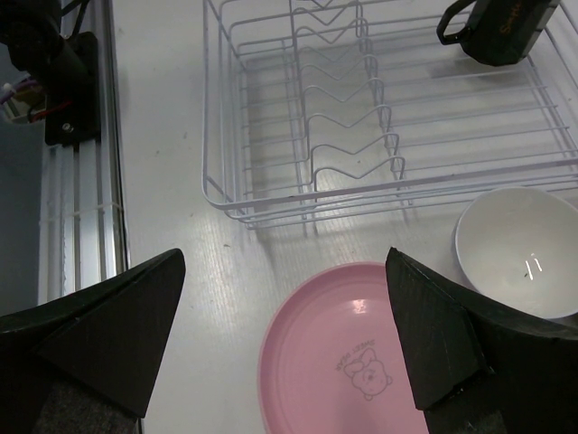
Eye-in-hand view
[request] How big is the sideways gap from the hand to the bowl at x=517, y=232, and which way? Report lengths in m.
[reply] Right 0.213 m
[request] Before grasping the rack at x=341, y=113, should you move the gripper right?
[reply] Yes
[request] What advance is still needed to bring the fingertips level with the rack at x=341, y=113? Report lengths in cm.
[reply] 30.4 cm
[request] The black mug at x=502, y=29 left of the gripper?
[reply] No
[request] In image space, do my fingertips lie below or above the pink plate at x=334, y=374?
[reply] Above
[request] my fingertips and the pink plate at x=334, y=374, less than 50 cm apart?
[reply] Yes
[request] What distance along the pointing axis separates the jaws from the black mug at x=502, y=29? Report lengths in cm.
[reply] 32.4 cm
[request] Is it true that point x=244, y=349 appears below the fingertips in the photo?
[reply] Yes
